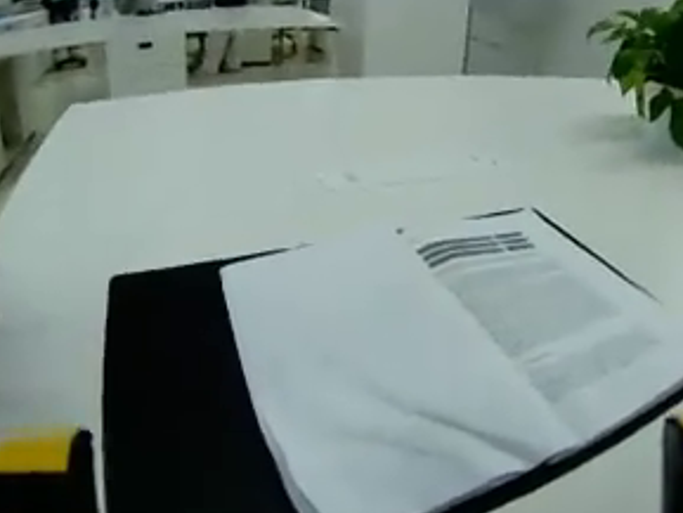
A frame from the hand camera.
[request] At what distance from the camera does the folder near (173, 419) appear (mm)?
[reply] 320 millimetres.
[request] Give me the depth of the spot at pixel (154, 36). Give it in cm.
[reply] 207.2 centimetres.
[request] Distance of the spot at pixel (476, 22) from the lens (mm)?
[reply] 3613 millimetres.
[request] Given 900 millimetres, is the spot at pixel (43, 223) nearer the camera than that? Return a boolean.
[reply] True
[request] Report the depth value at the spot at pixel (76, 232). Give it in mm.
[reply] 523 millimetres.
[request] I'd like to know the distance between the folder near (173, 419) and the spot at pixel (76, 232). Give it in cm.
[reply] 31.0 centimetres.
